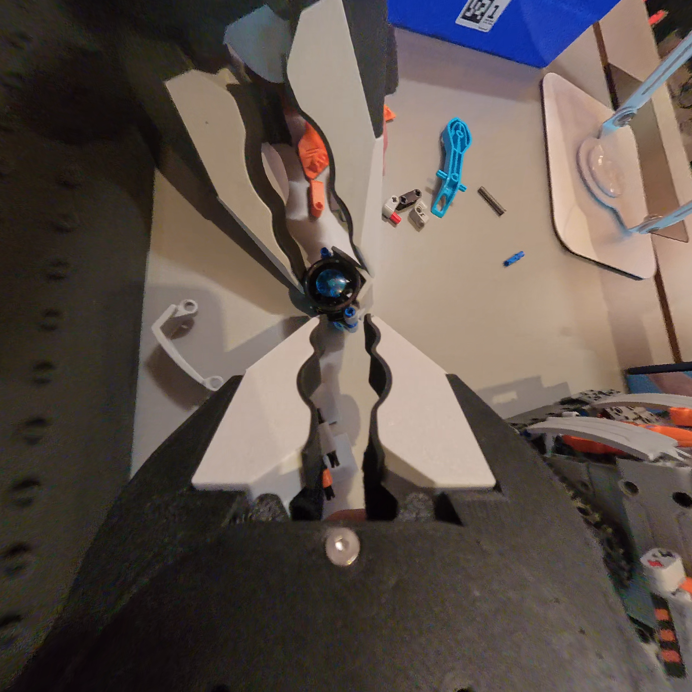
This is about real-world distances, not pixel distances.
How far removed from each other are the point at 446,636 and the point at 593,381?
311mm

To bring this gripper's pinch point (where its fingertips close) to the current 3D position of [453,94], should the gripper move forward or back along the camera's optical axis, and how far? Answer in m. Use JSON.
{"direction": "forward", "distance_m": 0.116}

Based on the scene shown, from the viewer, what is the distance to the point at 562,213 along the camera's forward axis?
0.291 metres

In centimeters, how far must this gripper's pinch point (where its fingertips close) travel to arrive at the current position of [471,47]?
33.7

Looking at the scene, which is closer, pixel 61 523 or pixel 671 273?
pixel 61 523

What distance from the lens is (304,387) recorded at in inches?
3.80

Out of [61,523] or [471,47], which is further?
[471,47]

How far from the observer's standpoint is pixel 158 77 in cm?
10.9

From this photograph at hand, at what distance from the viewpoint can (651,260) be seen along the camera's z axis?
0.337 metres

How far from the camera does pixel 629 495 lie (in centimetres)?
12.4

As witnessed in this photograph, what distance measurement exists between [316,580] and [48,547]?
126 mm

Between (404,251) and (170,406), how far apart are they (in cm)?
18.0

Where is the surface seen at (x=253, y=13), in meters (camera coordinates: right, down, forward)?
(-0.033, -0.120, 0.105)

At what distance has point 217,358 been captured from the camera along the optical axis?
0.514ft

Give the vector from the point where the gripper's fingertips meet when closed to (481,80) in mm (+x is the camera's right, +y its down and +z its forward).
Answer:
(133, -248, 135)

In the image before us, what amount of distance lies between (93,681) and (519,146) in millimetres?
407

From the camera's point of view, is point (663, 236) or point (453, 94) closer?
point (453, 94)

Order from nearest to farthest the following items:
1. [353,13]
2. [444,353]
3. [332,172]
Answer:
[353,13] → [332,172] → [444,353]

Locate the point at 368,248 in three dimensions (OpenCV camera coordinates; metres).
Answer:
(0.011, -0.048, 0.143)

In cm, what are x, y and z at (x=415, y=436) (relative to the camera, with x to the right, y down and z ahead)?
(1.8, 2.3, 7.4)

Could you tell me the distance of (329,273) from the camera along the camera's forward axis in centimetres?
15.5

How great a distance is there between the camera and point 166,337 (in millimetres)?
132

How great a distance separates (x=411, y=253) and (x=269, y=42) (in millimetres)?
140

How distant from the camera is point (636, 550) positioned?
0.131m

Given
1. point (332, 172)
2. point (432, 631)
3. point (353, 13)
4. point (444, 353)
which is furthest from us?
point (444, 353)

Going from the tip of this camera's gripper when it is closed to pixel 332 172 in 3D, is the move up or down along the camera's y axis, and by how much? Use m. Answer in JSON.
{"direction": "up", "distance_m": 0.058}

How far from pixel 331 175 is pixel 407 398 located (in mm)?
98
